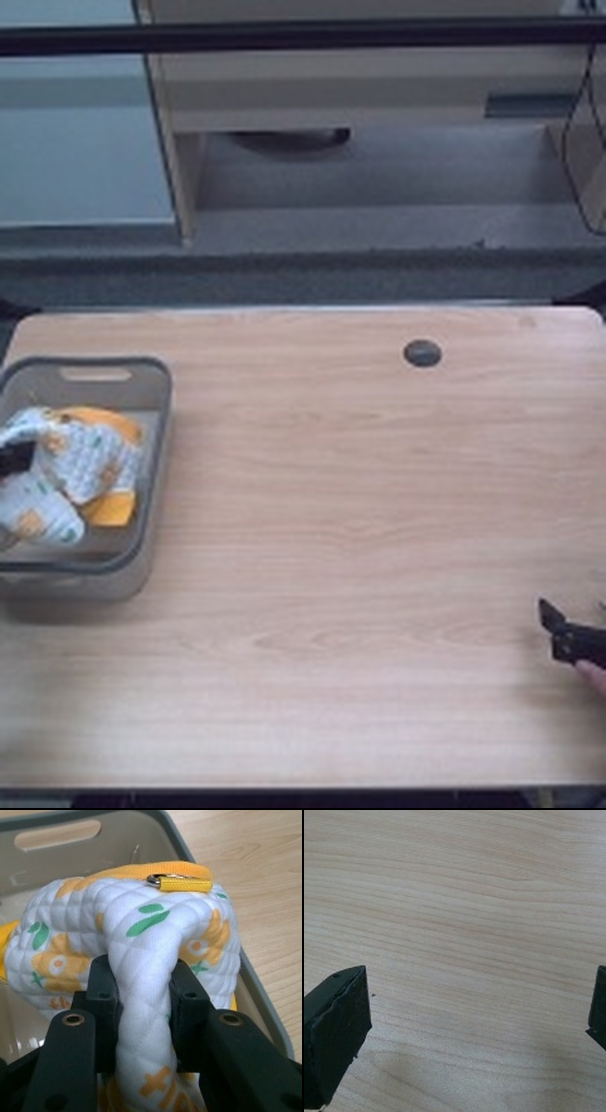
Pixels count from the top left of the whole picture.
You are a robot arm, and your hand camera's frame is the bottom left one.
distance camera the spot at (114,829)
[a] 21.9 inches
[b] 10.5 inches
[b]
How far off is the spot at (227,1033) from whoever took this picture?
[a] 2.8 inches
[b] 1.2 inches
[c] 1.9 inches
[a]
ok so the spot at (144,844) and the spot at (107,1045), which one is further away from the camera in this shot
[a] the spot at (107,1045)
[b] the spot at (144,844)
[b]
